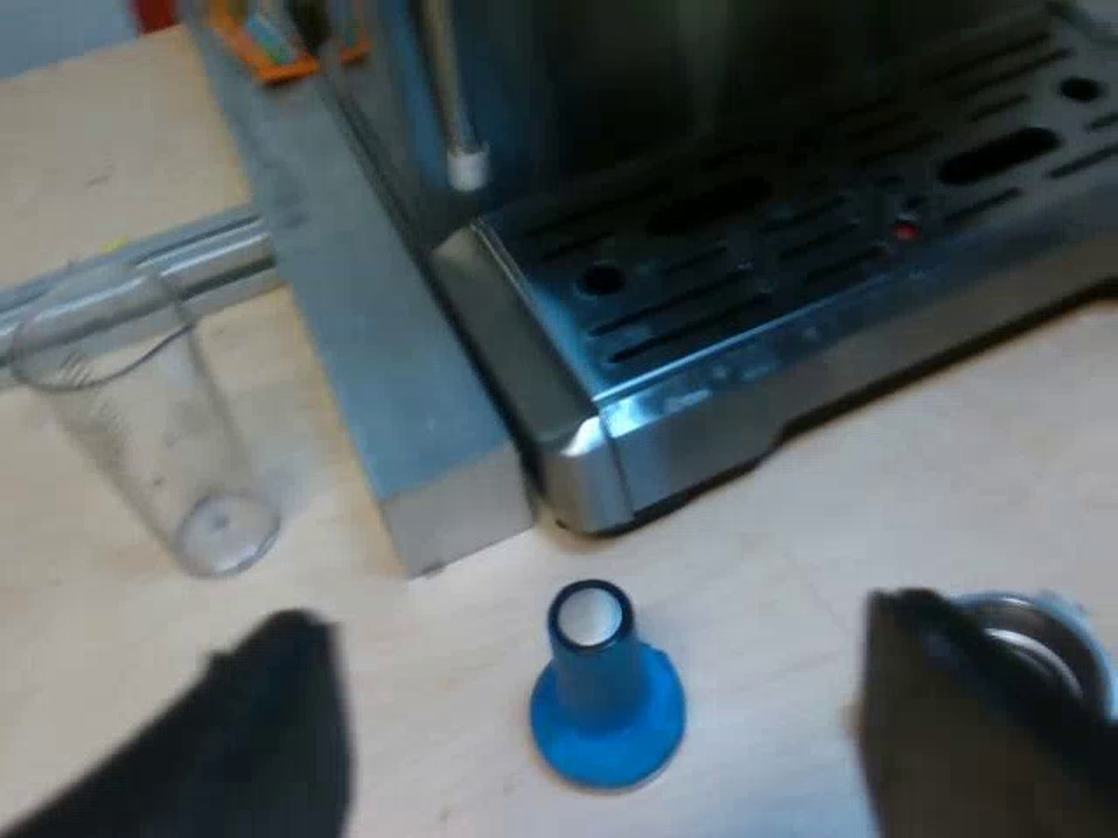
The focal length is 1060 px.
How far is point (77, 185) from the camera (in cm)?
57.4
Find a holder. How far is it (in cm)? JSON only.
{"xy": [1045, 643], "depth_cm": 32.2}
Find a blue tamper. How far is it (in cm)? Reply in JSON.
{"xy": [605, 688], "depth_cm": 30.4}
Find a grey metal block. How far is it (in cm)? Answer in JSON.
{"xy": [376, 383], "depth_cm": 38.8}
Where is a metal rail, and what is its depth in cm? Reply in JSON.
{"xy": [194, 254], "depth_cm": 48.5}
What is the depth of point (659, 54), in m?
0.42
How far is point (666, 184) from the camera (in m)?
0.44
